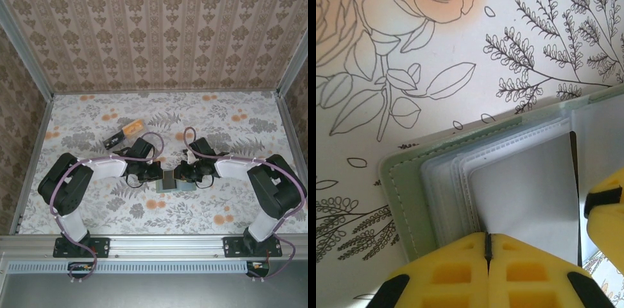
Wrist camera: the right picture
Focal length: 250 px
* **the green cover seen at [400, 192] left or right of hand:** left
